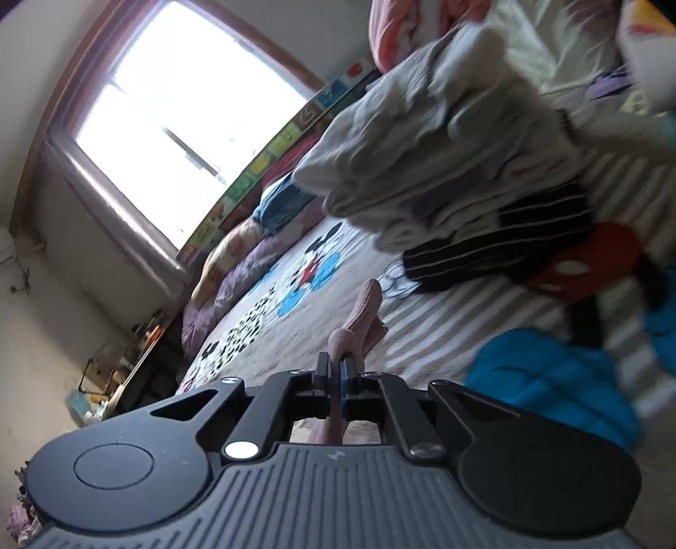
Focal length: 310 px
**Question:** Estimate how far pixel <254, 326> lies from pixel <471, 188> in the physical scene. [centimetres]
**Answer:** 62.5 cm.

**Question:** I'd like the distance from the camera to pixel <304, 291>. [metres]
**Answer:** 0.608 m.

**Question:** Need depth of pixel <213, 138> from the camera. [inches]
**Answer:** 61.8 in.

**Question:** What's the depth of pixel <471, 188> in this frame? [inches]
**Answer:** 8.0 in.

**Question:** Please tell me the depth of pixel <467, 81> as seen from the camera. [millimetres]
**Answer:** 140 mm.

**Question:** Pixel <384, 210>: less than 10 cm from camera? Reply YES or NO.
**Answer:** NO.

